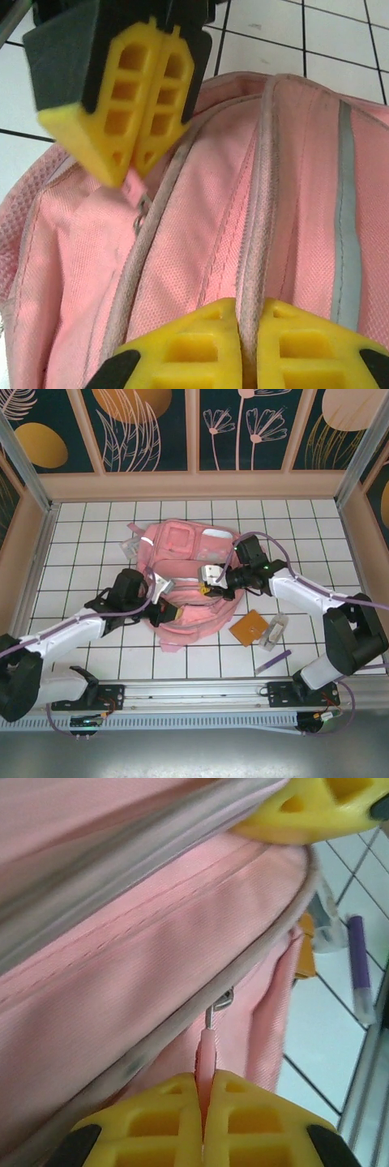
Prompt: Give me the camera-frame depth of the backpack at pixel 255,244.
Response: ~8.8 cm

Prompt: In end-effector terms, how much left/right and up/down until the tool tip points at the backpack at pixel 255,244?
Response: 0.3 cm to the right and 2.2 cm up

